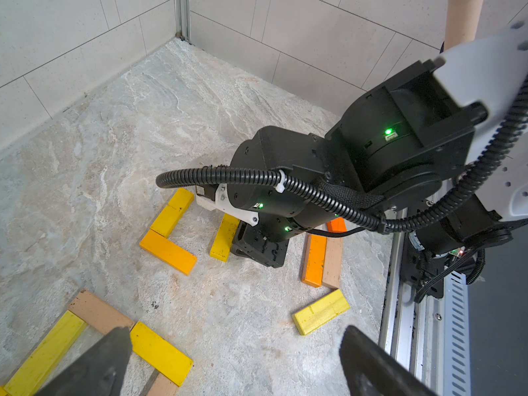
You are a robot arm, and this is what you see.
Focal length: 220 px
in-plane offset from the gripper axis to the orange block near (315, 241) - Right by 5.6 inches, down by 5.4 inches.
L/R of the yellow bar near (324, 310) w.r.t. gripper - Right.
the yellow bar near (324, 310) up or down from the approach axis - Down.
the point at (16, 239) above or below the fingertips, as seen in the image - Above.
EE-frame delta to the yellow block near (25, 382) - Left by 9.5 inches, down by 7.7 inches, forward by 3.1 inches.
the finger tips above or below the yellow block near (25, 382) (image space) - Above.
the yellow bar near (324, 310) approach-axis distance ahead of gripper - 6.8 inches.
